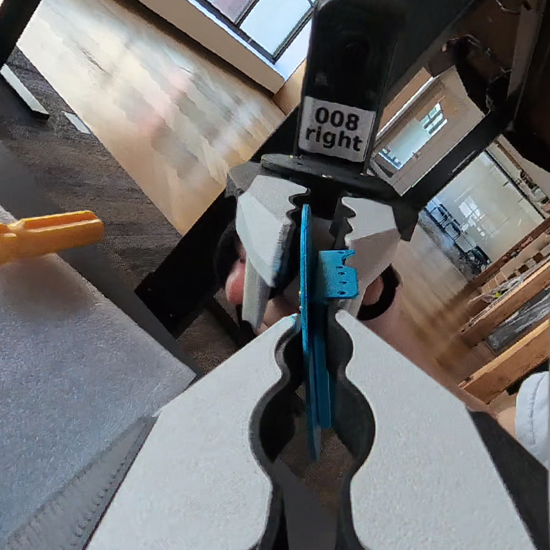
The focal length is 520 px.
How far does the camera sit from the spot at pixel (171, 376) (inches)? Round it.
10

what is distance of the blue metal disc at (313, 387) to the camera
Answer in inches. Round it.
5

Is the distance from the camera to the spot at pixel (201, 520) smaller than the distance from the camera to the small blue bracket at (338, 274)? Reply YES or NO.
YES

